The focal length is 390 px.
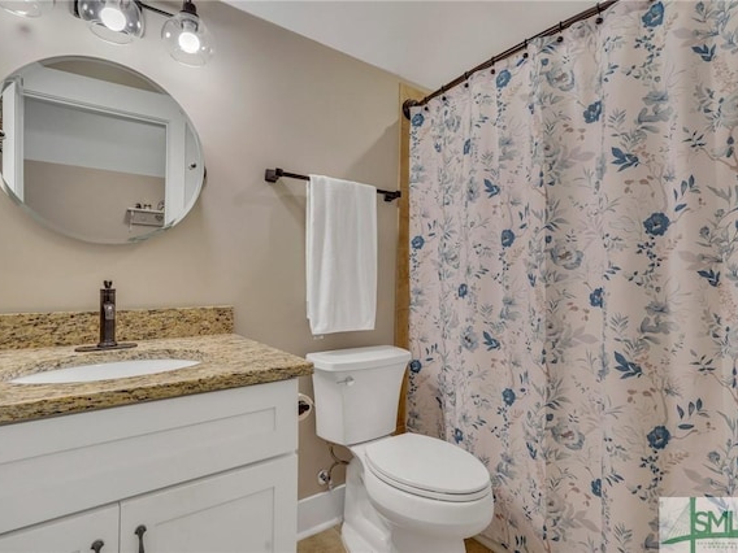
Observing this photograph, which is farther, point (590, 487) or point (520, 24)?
point (520, 24)

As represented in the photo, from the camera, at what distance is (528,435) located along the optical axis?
4.43 feet

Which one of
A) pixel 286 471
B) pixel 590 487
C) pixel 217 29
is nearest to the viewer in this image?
pixel 286 471

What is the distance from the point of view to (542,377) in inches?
51.0

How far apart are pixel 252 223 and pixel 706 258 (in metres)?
1.45

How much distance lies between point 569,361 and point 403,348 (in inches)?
32.9

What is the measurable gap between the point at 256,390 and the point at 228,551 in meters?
0.37

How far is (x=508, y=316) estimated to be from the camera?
1427mm

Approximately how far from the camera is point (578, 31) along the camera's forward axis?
49.3 inches

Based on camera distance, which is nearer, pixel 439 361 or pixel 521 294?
pixel 521 294

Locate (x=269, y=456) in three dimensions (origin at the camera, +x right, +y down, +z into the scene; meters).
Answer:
(-0.24, 0.44, 0.94)

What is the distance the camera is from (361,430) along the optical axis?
1.55 meters

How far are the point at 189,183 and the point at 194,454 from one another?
942mm

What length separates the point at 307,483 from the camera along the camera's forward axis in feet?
5.48

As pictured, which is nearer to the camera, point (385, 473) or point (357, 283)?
point (385, 473)

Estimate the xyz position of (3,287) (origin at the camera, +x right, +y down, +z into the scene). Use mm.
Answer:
(-1039, 31, 1120)

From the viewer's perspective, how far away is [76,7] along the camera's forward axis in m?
1.20

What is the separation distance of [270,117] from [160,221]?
0.61 metres

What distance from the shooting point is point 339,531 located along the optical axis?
1668 mm

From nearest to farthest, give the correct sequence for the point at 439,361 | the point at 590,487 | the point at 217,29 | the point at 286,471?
the point at 286,471
the point at 590,487
the point at 217,29
the point at 439,361

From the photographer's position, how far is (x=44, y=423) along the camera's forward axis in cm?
71

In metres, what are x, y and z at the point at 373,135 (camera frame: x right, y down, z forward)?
(0.02, -0.69, 1.88)

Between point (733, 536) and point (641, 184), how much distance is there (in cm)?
95
